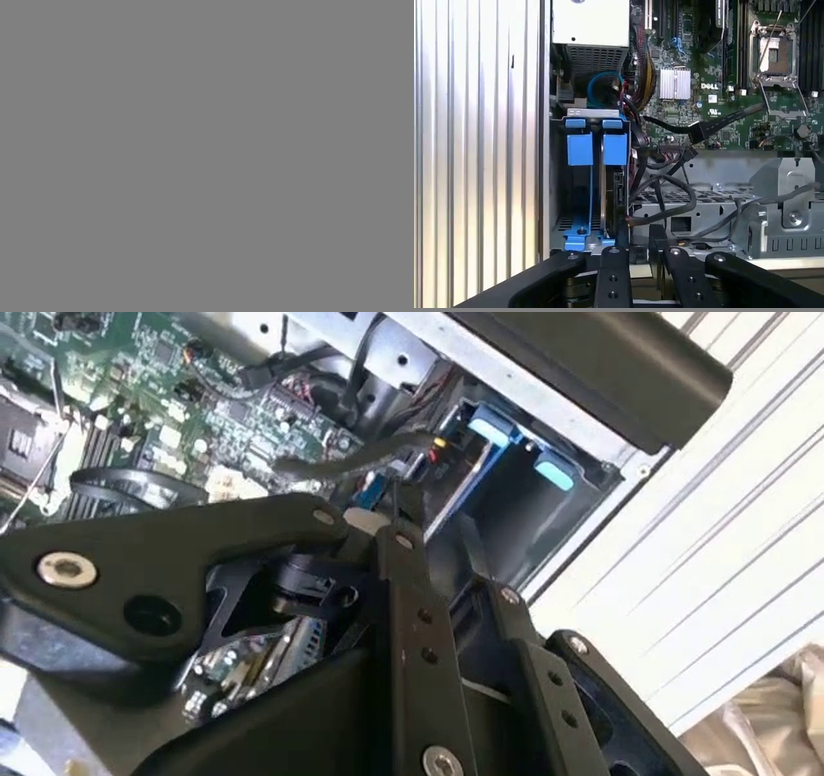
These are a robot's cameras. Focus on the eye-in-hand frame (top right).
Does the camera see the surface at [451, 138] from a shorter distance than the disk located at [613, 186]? no
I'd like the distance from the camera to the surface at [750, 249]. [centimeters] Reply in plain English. From where the picture was taken, the surface at [750, 249] is about 25.3 cm away.
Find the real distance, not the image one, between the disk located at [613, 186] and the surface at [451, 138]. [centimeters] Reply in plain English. Going straight from the disk located at [613, 186] to the surface at [451, 138] covers 26.2 cm.
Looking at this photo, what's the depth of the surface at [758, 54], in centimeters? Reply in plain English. The estimated depth of the surface at [758, 54] from the camera is 37.2 cm.
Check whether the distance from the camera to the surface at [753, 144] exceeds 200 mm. yes
